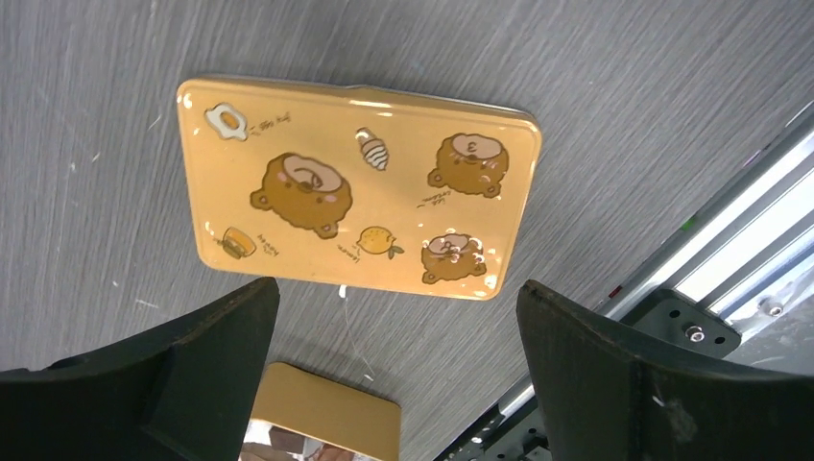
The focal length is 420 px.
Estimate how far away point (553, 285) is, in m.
0.268
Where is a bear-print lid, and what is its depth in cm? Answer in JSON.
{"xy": [360, 182], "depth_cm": 22.8}
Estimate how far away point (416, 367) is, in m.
0.311
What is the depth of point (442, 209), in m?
0.233
